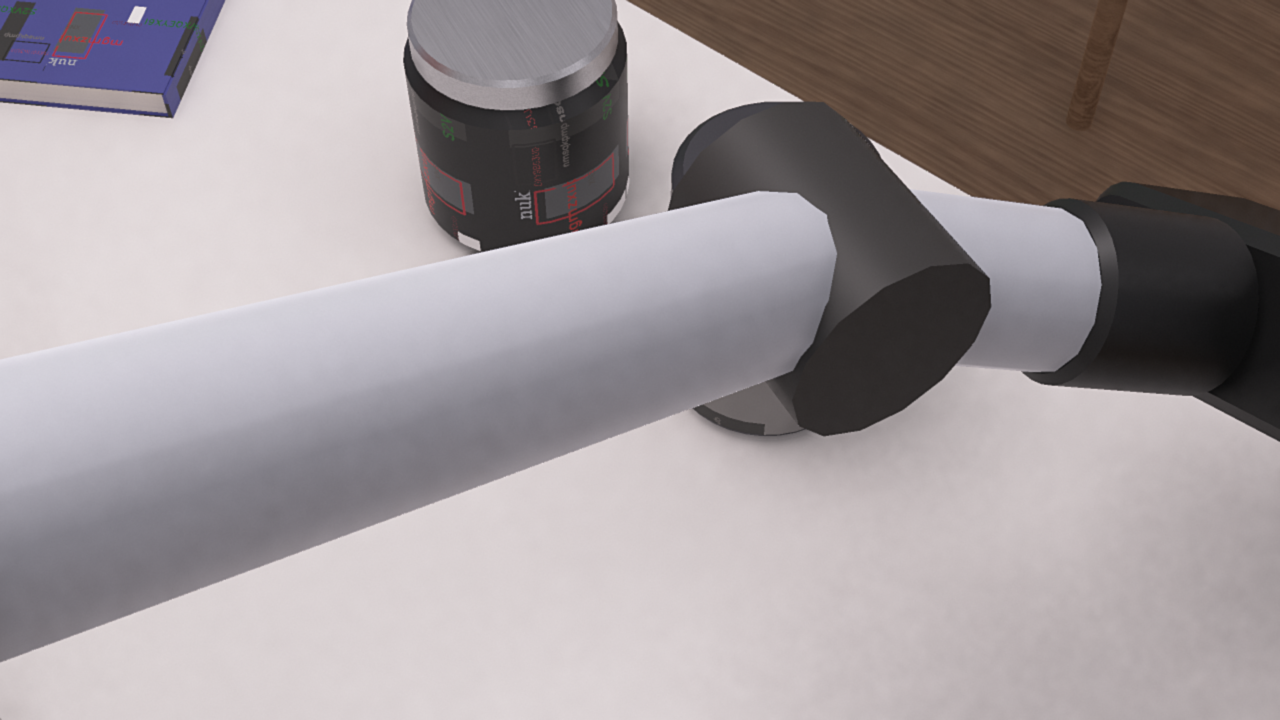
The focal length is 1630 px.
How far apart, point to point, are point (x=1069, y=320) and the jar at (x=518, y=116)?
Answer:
Approx. 26.0 centimetres
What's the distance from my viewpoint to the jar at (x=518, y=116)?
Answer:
Approx. 61.3 centimetres
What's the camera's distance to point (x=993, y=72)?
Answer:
Approx. 182.8 centimetres
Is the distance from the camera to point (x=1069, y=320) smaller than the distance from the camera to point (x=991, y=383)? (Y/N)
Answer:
Y
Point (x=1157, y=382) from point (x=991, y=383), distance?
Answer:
Approx. 19.1 centimetres
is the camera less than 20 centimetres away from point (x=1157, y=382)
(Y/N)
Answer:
N
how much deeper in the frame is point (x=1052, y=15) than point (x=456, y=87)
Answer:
Approx. 127.9 centimetres
